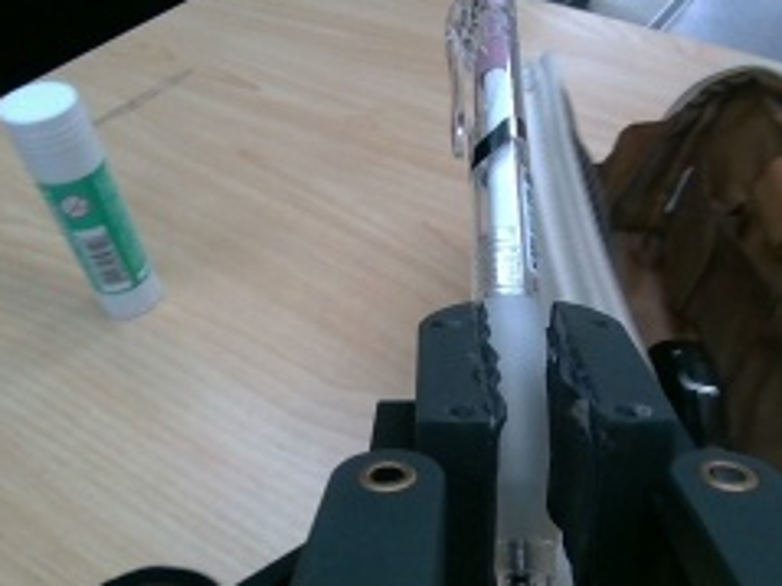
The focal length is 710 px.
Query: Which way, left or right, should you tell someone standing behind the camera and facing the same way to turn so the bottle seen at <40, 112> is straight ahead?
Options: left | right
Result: left
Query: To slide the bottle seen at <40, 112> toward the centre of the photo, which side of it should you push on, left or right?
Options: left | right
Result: left
